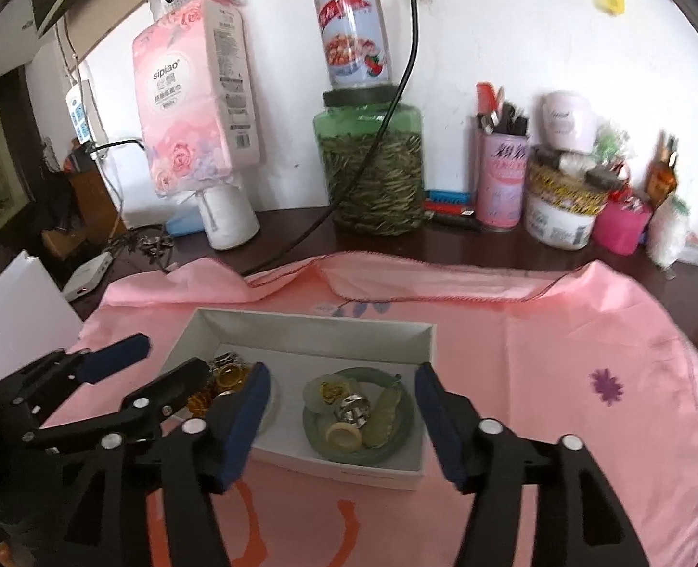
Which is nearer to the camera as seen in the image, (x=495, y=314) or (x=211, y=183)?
(x=495, y=314)

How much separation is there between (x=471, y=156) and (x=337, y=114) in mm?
184

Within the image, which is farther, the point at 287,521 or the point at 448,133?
the point at 448,133

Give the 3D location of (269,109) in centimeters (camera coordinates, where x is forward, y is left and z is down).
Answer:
(34.5, 10.7, -24.1)

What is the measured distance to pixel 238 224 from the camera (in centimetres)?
36.8

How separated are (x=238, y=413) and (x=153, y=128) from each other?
367 mm

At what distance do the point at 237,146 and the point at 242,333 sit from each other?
8.46 inches

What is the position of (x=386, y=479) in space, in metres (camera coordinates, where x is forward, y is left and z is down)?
(0.124, -0.019, 0.098)

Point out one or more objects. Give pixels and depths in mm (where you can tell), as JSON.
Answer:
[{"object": "pink cloth", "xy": [537, 346], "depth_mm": 195}, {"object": "green jade bangle", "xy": [393, 450]}, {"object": "white shallow box", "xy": [296, 329], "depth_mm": 208}, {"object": "pale pendant", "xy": [385, 414], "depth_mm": 164}]

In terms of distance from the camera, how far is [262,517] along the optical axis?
133 millimetres

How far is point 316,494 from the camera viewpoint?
0.144m

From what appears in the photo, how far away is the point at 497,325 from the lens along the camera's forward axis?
218 millimetres

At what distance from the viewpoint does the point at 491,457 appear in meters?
0.059

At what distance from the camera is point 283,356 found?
0.227 metres

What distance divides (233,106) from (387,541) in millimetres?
415

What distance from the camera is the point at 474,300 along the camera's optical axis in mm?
240

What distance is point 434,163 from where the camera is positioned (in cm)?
35.9

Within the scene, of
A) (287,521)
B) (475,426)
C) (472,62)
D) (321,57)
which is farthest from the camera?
(321,57)
